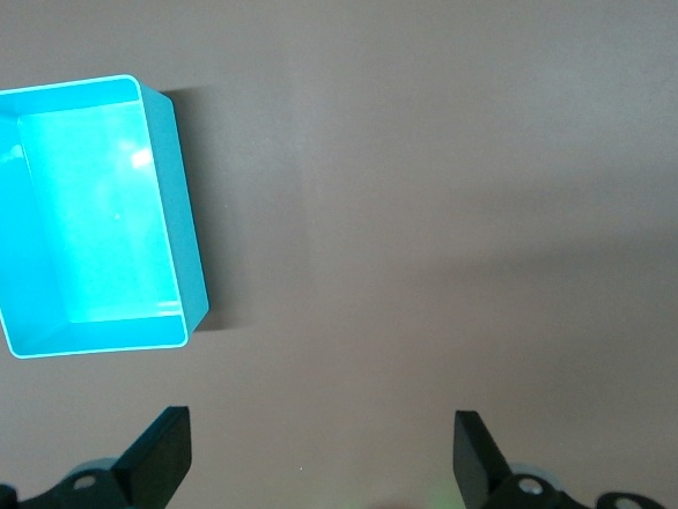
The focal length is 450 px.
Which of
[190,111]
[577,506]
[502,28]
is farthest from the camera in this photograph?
[190,111]

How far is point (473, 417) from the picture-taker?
0.139 m

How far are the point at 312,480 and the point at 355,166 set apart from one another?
495 mm

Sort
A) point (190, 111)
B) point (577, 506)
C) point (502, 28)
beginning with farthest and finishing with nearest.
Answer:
point (190, 111) > point (502, 28) > point (577, 506)

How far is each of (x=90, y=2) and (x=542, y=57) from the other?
0.574 m

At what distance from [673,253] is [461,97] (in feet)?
1.164

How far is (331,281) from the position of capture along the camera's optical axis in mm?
634

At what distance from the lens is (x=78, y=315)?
2.233 ft

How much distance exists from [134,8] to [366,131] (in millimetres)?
333

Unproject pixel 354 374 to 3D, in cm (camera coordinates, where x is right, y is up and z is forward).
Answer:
(2.3, -17.8, 66.0)

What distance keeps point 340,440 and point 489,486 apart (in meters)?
0.619

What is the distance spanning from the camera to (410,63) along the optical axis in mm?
566

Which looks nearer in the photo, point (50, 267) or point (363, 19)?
point (363, 19)

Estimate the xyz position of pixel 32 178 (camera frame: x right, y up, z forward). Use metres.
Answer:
(-0.432, 0.107, 0.643)

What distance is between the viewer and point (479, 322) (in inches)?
24.67

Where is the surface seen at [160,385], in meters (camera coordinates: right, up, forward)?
(-0.276, -0.203, 0.693)

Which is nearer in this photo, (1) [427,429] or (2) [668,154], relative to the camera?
(2) [668,154]

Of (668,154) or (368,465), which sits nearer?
(668,154)

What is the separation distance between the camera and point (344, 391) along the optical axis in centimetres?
66.8

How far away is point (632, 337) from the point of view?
61.1cm

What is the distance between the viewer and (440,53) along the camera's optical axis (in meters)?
0.560

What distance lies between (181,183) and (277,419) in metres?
0.377

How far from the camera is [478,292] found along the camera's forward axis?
2.028 ft
